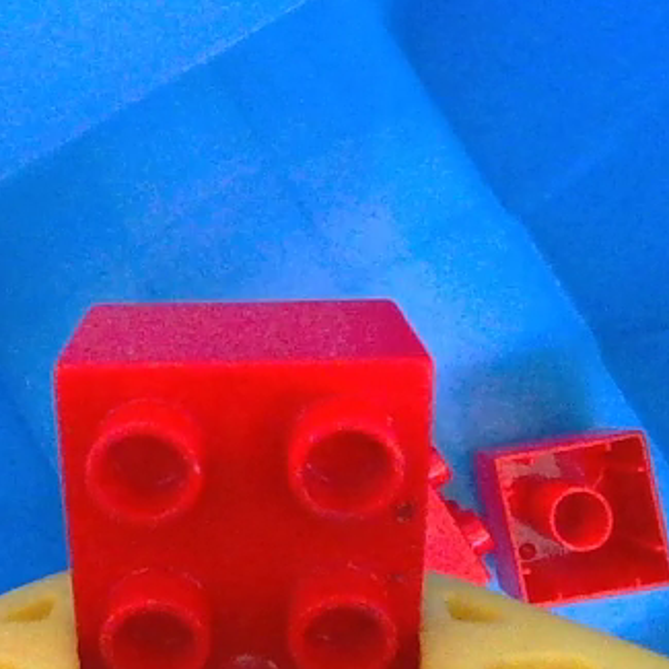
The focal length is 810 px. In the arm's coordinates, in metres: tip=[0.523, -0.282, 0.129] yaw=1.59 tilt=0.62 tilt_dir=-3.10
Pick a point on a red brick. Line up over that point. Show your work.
Red brick: at (245, 517)
Going straight down, the gripper lands at: (250, 619)
Error right in the picture ≈ 0.000 m
Error up in the picture ≈ 0.014 m
Picture right, in the arm's axes = (cos(yaw), sin(yaw)) = (cos(1.59), sin(1.59)) = (-0.019, 1.000)
Picture up, in the arm's axes = (-sin(yaw), cos(yaw)) = (-1.000, -0.019)
Move = error right × picture right + error up × picture up = 0.000 × (-0.019, 1.000) + 0.014 × (-1.000, -0.019) = (-0.014, 0.000) m
Goal = tip + move = (0.523, -0.282) + (-0.014, 0.000) = (0.509, -0.282) m
Distance to move = √((-0.014)² + 0.000²) = 0.014 m
Lined up before moving (within 0.02 m)? 0.014 < 0.02, so yes
